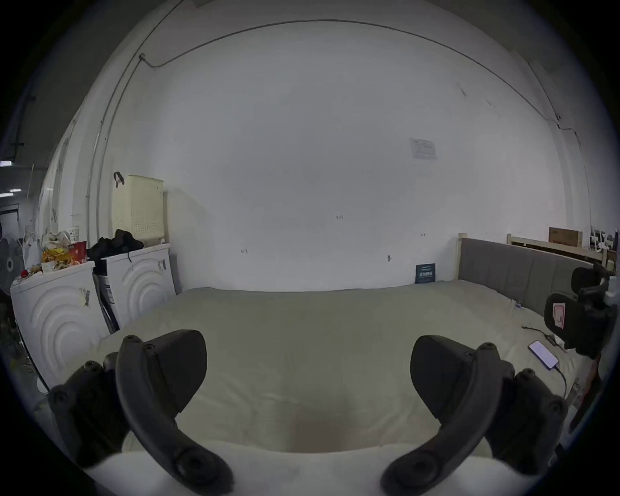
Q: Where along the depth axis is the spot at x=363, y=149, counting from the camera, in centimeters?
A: About 107.6cm from the camera.
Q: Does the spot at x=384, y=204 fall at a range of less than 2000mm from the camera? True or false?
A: true
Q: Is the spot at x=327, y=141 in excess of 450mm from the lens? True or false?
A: true
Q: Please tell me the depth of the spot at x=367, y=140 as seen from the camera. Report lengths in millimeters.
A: The depth is 1065mm.
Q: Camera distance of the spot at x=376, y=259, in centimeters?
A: Depth: 116.3cm.
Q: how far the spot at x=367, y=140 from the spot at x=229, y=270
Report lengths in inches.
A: Close to 51.9in.
